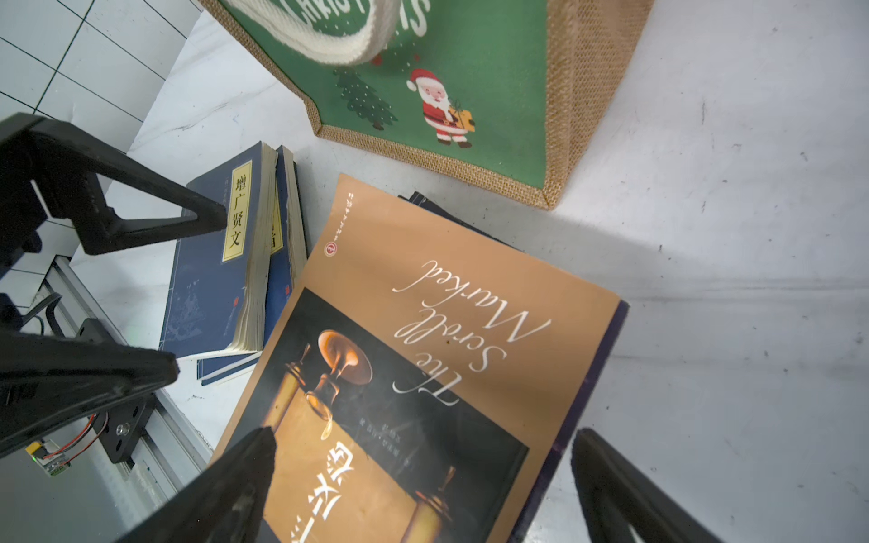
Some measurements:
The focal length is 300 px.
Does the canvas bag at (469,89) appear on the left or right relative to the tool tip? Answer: right
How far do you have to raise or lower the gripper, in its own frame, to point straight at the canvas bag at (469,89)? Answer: 0.097 m up
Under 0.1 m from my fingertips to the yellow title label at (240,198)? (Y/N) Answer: N
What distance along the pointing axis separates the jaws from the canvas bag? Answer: 0.134 m
